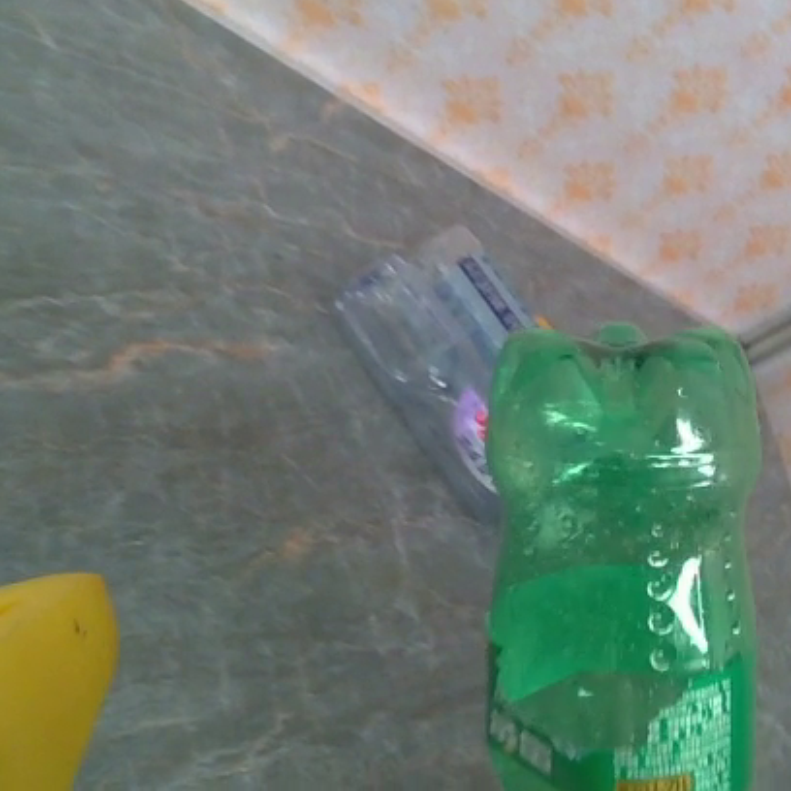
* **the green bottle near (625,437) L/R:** right
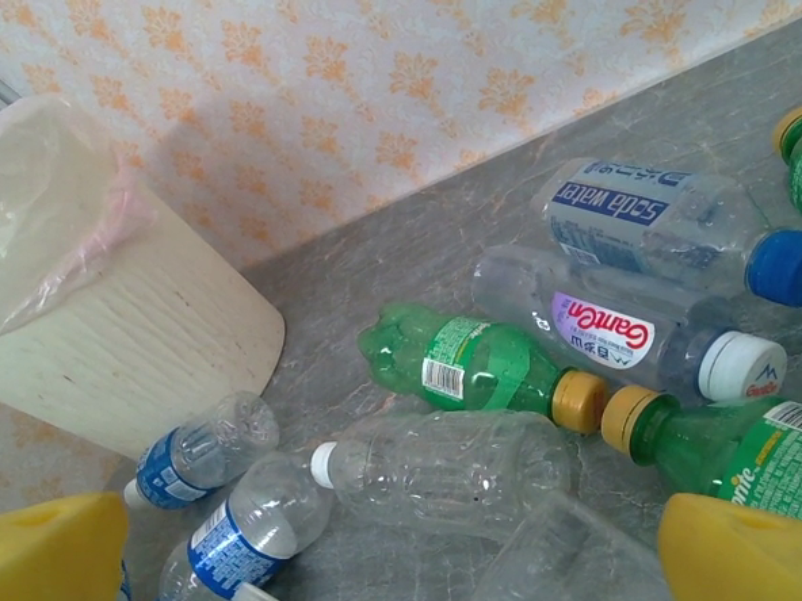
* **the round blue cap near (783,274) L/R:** right
